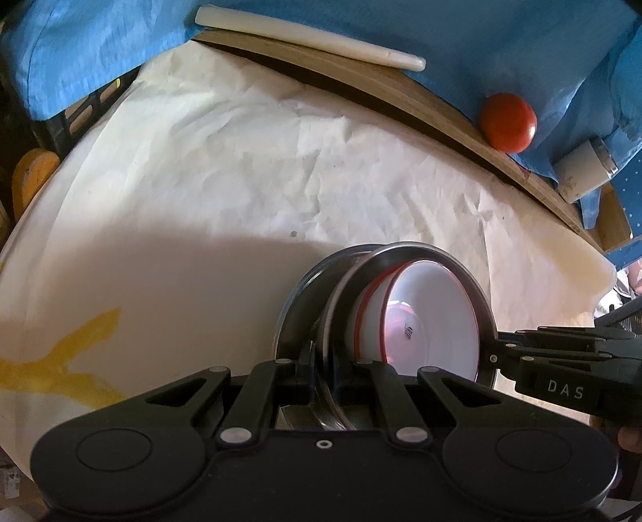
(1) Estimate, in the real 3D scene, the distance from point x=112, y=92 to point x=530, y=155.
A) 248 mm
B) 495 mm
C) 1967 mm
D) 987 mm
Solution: B
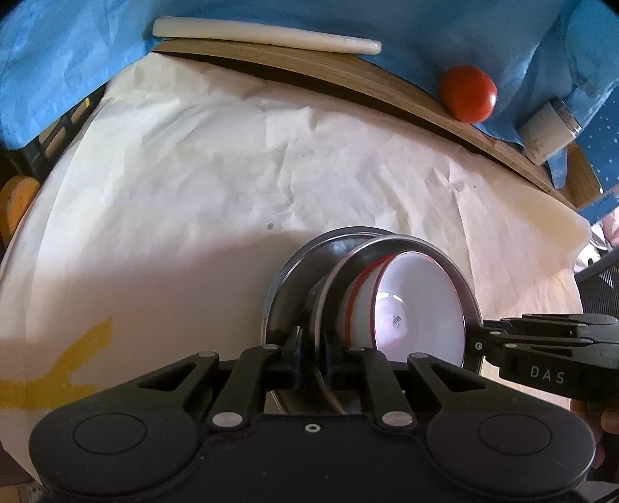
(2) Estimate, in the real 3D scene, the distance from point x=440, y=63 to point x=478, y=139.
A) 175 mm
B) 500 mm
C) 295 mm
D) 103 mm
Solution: D
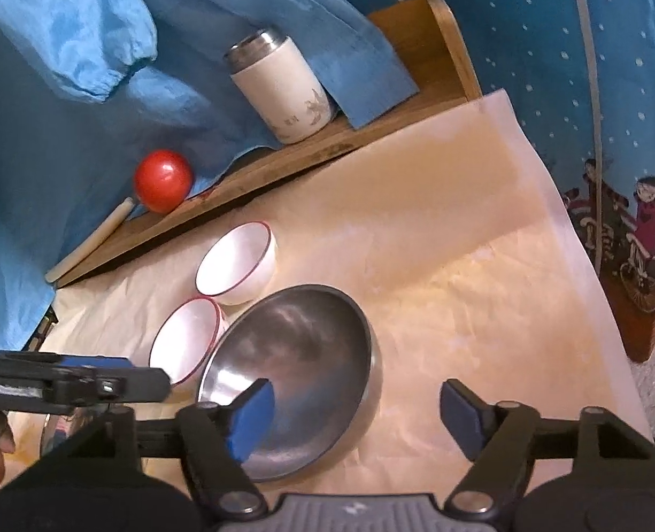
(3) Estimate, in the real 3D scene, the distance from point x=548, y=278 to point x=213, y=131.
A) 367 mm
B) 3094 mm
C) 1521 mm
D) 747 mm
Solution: A
